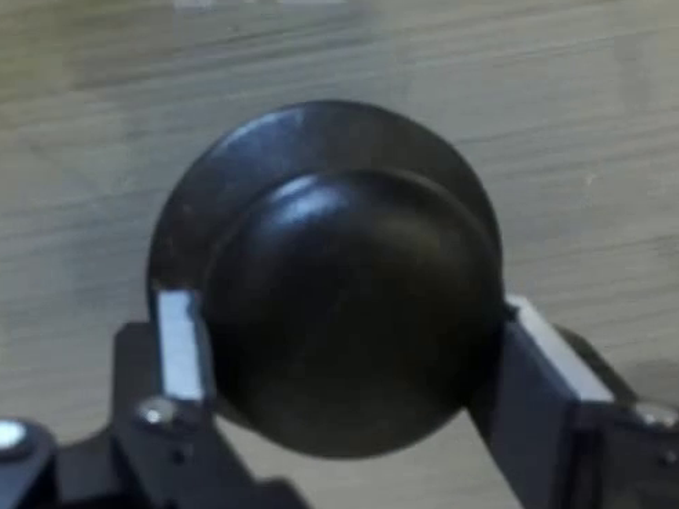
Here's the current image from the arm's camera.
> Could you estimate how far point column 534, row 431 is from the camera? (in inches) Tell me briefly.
Relative to the camera, point column 534, row 431 sits at a depth of 6.0in.
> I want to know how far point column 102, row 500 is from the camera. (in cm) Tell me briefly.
From where the picture was taken, point column 102, row 500 is about 11.5cm away.
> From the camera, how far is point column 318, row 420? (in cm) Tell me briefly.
From the lens, point column 318, row 420 is about 16.0cm away.
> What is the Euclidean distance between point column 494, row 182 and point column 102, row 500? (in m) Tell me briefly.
Taking depth into account, point column 494, row 182 and point column 102, row 500 are 0.136m apart.
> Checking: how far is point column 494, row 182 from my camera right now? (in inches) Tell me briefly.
The distance from the camera to point column 494, row 182 is 9.0in.
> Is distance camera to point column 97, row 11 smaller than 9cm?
No.
